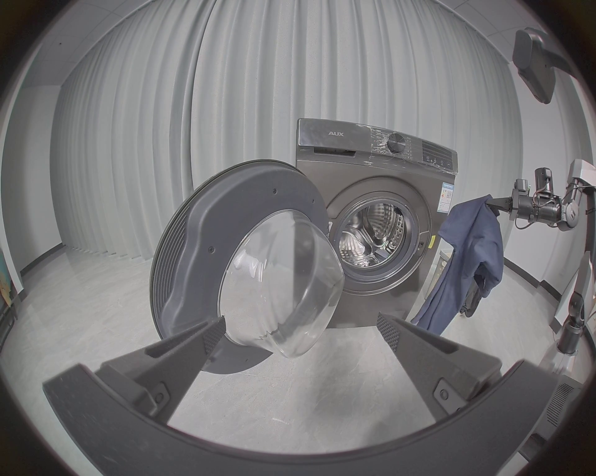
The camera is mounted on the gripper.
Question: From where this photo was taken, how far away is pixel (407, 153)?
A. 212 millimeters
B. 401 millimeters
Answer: B

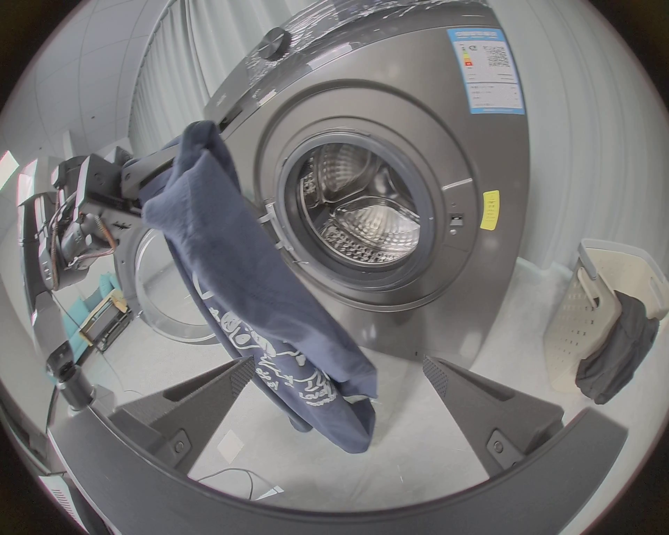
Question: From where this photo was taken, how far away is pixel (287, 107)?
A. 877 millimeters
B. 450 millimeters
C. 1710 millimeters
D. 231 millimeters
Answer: D

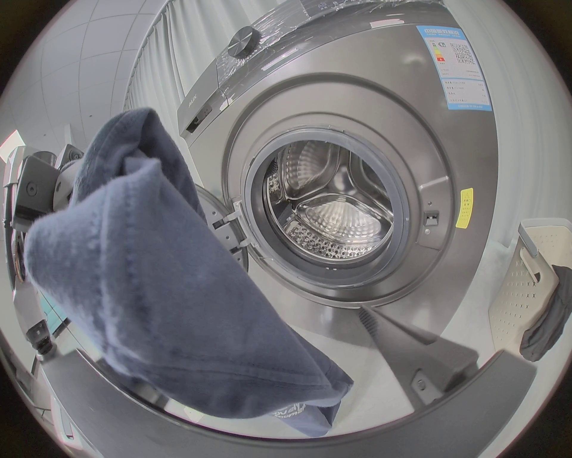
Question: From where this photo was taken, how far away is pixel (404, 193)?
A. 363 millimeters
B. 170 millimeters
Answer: B

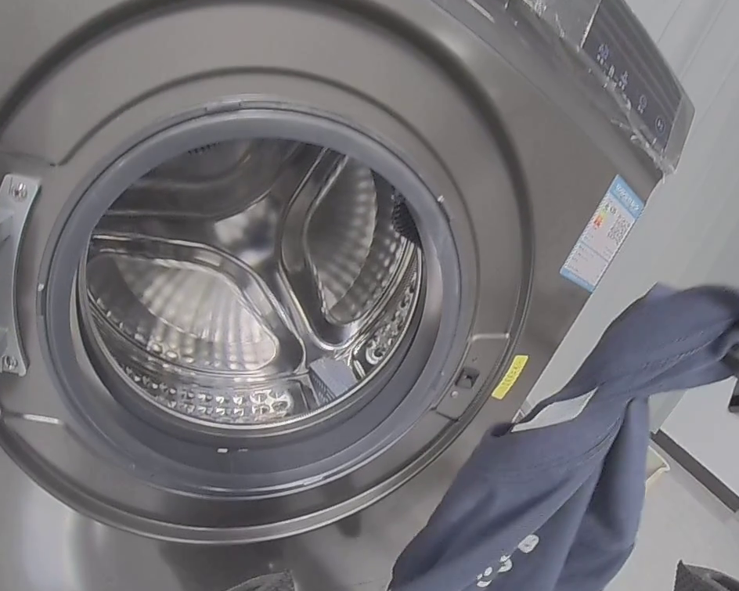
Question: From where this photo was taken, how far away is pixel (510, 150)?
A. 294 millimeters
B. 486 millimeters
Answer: A

